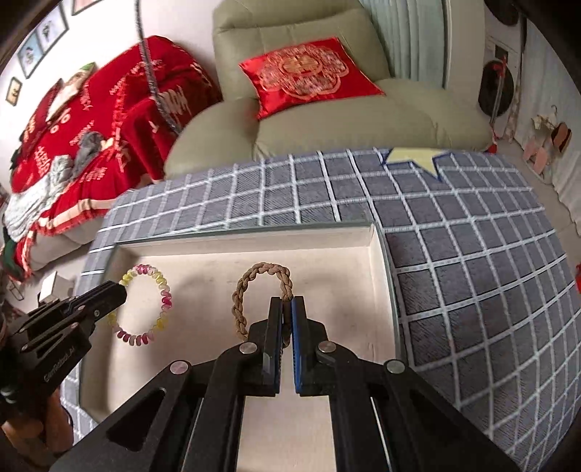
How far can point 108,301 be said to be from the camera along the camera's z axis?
0.133 m

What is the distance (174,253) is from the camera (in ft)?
0.730

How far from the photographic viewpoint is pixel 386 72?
0.709m

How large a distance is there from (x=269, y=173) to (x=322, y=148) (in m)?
0.239

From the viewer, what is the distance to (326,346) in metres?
0.074

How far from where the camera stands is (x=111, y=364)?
167 mm

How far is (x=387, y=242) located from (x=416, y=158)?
15.1 centimetres

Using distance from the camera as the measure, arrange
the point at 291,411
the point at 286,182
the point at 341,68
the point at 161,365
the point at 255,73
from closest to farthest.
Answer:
the point at 291,411
the point at 161,365
the point at 286,182
the point at 341,68
the point at 255,73

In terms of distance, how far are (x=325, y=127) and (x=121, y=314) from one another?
1.791 ft

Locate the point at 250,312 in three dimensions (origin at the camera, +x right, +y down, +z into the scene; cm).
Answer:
(-2.8, 5.3, 17.8)

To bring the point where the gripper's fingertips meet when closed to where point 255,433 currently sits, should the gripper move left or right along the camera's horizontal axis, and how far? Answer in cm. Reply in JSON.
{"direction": "left", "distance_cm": 2.2}

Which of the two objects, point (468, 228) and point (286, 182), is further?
point (286, 182)

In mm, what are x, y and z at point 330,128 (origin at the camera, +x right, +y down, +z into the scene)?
(112, -289, 478)

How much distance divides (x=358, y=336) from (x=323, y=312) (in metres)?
0.034

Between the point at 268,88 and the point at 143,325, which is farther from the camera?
the point at 268,88

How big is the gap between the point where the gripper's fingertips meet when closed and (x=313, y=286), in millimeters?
57

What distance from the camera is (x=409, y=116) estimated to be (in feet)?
1.474

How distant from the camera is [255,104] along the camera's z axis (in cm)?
71.2

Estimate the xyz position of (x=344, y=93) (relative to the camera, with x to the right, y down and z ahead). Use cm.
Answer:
(18.2, -46.9, 54.3)

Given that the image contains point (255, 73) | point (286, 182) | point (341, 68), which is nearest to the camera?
point (286, 182)

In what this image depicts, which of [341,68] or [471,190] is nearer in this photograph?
[471,190]

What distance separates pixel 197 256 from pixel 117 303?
0.097 m

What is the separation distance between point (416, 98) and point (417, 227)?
24.03 inches

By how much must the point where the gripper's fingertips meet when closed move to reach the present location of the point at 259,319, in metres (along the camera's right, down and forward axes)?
(-0.021, 0.021, 0.044)

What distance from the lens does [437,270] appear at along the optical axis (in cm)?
16.6

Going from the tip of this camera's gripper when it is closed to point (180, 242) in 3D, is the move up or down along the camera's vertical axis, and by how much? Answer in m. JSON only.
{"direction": "up", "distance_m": 0.042}

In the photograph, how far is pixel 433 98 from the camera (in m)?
0.469
